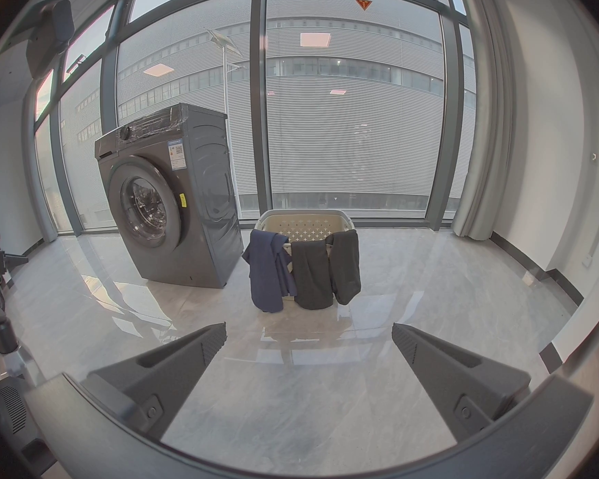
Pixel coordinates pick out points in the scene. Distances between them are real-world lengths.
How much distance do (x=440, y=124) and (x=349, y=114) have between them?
0.818 meters

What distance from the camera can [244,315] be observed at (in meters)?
0.734

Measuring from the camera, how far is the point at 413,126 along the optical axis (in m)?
1.104

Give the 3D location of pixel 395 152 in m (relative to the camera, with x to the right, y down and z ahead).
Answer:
(0.758, -0.688, 1.222)

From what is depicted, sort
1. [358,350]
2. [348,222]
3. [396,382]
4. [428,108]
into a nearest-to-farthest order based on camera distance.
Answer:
[396,382] → [358,350] → [348,222] → [428,108]

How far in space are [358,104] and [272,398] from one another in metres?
1.681

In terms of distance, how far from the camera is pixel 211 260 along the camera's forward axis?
29.96 inches

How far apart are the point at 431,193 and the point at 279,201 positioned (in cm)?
136.6

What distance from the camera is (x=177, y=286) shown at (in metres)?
0.872

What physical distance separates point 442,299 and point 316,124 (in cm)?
135.7

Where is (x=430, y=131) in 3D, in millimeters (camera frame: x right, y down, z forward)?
(1074, -887, 1105)

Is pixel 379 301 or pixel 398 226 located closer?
pixel 379 301

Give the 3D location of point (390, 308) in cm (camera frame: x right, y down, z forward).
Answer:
(41.3, 31.6, 73.0)

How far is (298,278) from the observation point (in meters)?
0.660

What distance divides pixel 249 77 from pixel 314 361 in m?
1.665

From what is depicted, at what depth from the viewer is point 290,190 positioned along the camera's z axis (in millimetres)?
1404

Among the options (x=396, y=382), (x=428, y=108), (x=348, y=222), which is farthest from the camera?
(x=428, y=108)

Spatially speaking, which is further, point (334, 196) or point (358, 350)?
point (334, 196)

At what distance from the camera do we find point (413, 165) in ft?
4.141

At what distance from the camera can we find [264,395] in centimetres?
44.9

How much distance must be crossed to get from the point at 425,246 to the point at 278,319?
1151 millimetres

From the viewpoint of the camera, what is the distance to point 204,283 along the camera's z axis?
0.844 meters

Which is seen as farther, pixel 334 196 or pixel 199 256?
pixel 334 196
